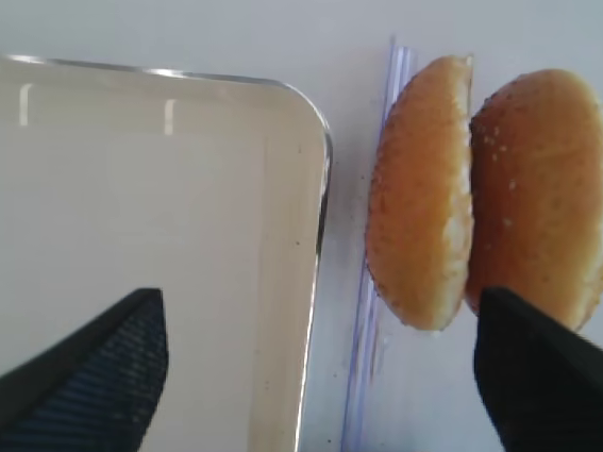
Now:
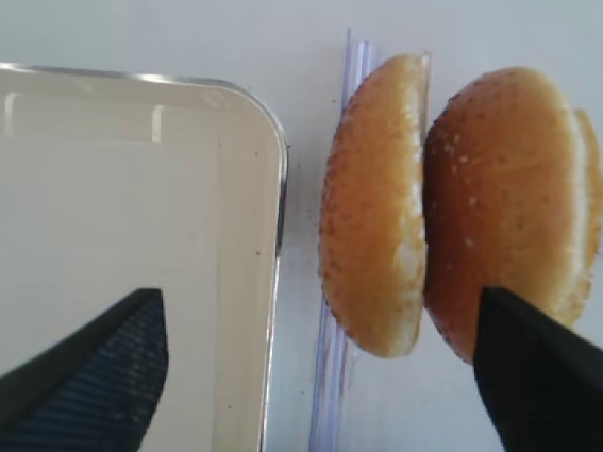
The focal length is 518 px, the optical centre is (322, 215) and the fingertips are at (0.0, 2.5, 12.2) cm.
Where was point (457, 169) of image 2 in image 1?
[498, 157]
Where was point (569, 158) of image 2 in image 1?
[601, 146]
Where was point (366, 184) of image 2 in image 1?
[418, 166]
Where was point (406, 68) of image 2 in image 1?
[454, 66]
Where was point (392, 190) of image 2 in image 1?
[444, 170]
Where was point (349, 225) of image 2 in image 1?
[401, 202]
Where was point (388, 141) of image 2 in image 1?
[440, 128]
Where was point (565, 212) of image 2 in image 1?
[597, 192]
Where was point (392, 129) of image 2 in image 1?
[444, 117]
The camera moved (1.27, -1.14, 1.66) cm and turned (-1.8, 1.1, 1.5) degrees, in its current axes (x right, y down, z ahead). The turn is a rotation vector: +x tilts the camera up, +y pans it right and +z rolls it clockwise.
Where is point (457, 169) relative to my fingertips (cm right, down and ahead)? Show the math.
Same point in image 1: (498, 157)
Lens distortion: small
Without the rotation = (498, 157) rotated by (1.8, -1.1, -1.5) degrees = (486, 136)
Shift in y = 136 - 169 = -33 px
Pixels from centre = 136 - 215 = -79 px
Depth = (focal length × move down - pixels from centre × move ahead) / shift = (518 × (-1.14) - (-79) × 1.66) / (-33) = (-590.52 - (-131.14)) / (-33) = -459.38 / (-33) = 13.9 cm
Right of the camera = (x - centre x) × depth / focal length = (457 - 322) × 13.9 / 518 = 3.6 cm
Down from the camera = (y - centre y) × depth / focal length = (169 - 215) × 13.9 / 518 = -1.2 cm
Offset = (right, down, depth) - fingertips = (3.6, -1.2, 13.9) - (0.0, 2.5, 12.2) = (3.6, -3.7, 1.7) cm
Would the fingertips close on that exact spot? no
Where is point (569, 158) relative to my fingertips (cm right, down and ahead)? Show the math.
Same point in image 1: (601, 146)
Lens distortion: small
Without the rotation = (601, 146) rotated by (1.8, -1.1, -1.5) degrees = (588, 123)
Shift in y = 123 - 158 = -35 px
Pixels from centre = 123 - 215 = -92 px
Depth = (focal length × move down - pixels from centre × move ahead) / shift = (518 × (-1.14) - (-92) × 1.66) / (-35) = (-590.52 - (-152.72)) / (-35) = -437.8 / (-35) = 12.5 cm
Right of the camera = (x - centre x) × depth / focal length = (569 - 322) × 12.5 / 518 = 6.0 cm
Down from the camera = (y - centre y) × depth / focal length = (158 - 215) × 12.5 / 518 = -1.4 cm
Offset = (right, down, depth) - fingertips = (6.0, -1.4, 12.5) - (0.0, 2.5, 12.2) = (6.0, -3.9, 0.3) cm
Would the fingertips close on that exact spot? no
